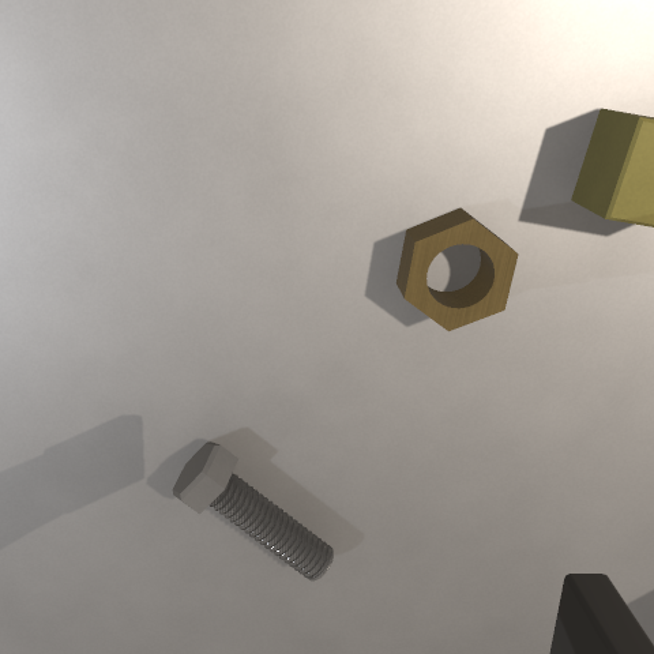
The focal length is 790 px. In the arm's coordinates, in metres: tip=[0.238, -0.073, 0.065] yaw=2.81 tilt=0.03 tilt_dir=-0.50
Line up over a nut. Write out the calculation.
Nut: pixel (473, 294)
Spot straight below the gripper: (248, 321)
Offset right in the image ≈ 0.058 m
Offset up in the image ≈ 0.012 m
Image right, in the arm's axes = (cos(yaw), sin(yaw)) = (cos(2.81), sin(2.81)) = (-0.946, 0.326)
Image up, in the arm's axes = (-sin(yaw), cos(yaw)) = (-0.326, -0.946)
Move = offset right × image right + offset up × image up = 0.058 × (-0.946, 0.326) + 0.012 × (-0.326, -0.946) = (-0.059, 0.008) m
New position = tip + move = (0.238, -0.073) + (-0.059, 0.008) = (0.179, -0.065) m
Length of the move = √((-0.059)² + 0.008²) = 0.060 m
Lined up before moving (within 0.02 m)? 0.060 ≥ 0.02, so no
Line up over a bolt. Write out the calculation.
Bolt: pixel (250, 510)
Spot straight below the gripper: (248, 321)
Offset right in the image ≈ 0.001 m
Offset up in the image ≈ -0.052 m
Image right, in the arm's axes = (cos(yaw), sin(yaw)) = (cos(2.81), sin(2.81)) = (-0.946, 0.326)
Image up, in the arm's axes = (-sin(yaw), cos(yaw)) = (-0.326, -0.946)
Move = offset right × image right + offset up × image up = 0.001 × (-0.946, 0.326) + (-0.052) × (-0.326, -0.946) = (0.016, 0.050) m
New position = tip + move = (0.238, -0.073) + (0.016, 0.050) = (0.254, -0.023) m
Length of the move = √(0.016² + 0.050²) = 0.052 m
Lined up before moving (within 0.02 m)? 0.052 ≥ 0.02, so no
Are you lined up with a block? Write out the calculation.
Block: pixel (624, 169)
Spot straight below the gripper: (248, 321)
Offset right in the image ≈ 0.084 m
Offset up in the image ≈ 0.047 m
Image right, in the arm's axes = (cos(yaw), sin(yaw)) = (cos(2.81), sin(2.81)) = (-0.946, 0.326)
Image up, in the arm's axes = (-sin(yaw), cos(yaw)) = (-0.326, -0.946)
Move = offset right × image right + offset up × image up = 0.084 × (-0.946, 0.326) + 0.047 × (-0.326, -0.946) = (-0.095, -0.017) m
New position = tip + move = (0.238, -0.073) + (-0.095, -0.017) = (0.143, -0.090) m
Length of the move = √((-0.095)² + (-0.017)²) = 0.097 m
Lined up (within 0.02 m)? 0.097 ≥ 0.02, so no
